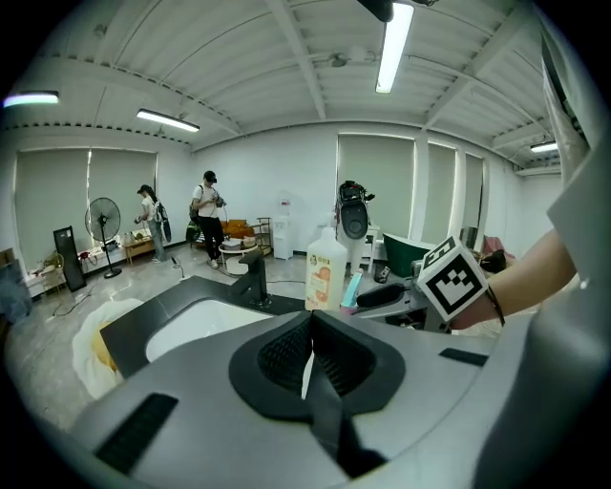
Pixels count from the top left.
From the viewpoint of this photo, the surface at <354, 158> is 253cm away.
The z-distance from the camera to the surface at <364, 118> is 202cm.
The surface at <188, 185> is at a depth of 338cm.
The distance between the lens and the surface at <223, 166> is 310cm.
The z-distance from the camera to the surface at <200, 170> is 328cm.
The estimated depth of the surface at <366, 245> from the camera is 230cm.
